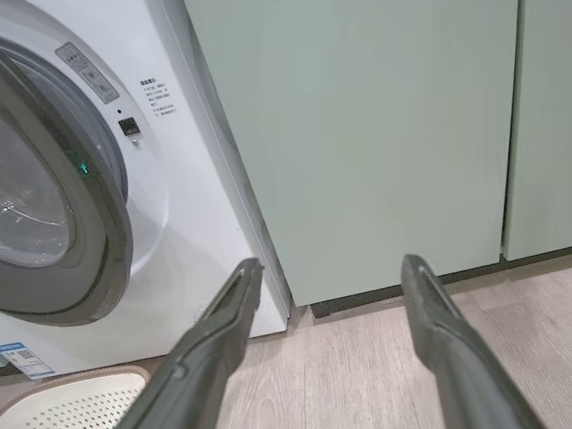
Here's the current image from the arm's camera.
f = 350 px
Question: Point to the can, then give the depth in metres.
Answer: not in the image

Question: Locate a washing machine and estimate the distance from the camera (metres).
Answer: [187, 168], 0.52 meters

